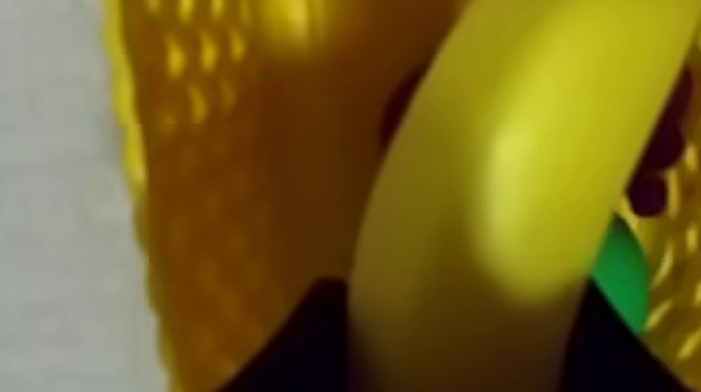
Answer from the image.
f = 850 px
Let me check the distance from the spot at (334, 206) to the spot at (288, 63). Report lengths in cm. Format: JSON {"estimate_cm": 4.8}
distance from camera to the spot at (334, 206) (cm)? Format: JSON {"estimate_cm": 27.1}
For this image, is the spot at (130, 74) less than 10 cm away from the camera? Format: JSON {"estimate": false}
